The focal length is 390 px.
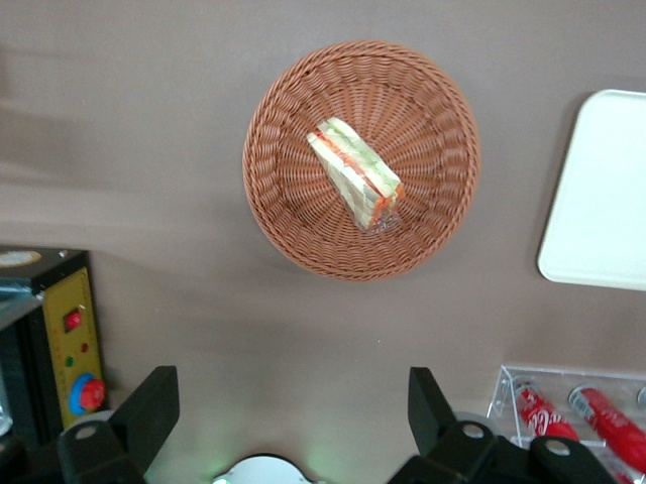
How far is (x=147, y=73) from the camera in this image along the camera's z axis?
1.655 ft

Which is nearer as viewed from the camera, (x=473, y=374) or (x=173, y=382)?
(x=173, y=382)

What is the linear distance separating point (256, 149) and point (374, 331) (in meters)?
0.33

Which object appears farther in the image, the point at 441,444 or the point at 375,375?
the point at 375,375

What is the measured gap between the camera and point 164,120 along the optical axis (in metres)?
0.52

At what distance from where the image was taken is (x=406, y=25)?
19.10 inches

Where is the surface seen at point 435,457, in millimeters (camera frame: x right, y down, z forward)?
(26, 49, 91)

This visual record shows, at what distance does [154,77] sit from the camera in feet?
1.66

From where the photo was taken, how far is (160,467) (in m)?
0.70

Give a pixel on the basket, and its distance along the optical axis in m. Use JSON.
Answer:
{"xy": [293, 217], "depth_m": 0.544}

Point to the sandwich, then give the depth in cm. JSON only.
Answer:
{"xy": [356, 173], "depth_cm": 43.4}

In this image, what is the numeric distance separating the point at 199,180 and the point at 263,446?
467 millimetres

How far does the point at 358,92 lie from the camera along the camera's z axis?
0.50 meters

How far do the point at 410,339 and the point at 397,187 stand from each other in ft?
0.95

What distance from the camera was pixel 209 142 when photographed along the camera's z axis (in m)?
0.53

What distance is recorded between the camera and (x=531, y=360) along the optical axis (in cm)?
62.6

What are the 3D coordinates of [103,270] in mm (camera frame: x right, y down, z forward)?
(-335, 35, 587)

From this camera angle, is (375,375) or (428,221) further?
(375,375)

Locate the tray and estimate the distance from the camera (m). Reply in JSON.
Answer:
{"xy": [607, 203], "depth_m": 0.545}

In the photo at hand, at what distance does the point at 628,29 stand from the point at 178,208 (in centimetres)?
62.6
